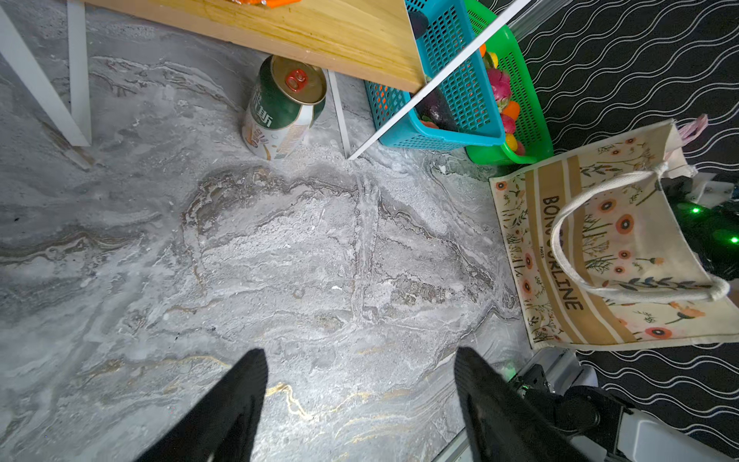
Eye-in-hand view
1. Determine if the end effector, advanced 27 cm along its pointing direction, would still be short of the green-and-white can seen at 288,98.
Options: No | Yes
No
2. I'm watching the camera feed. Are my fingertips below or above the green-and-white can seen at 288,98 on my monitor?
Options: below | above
below
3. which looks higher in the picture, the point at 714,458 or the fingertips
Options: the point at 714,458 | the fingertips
the fingertips
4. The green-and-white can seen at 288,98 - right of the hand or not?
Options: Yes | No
No
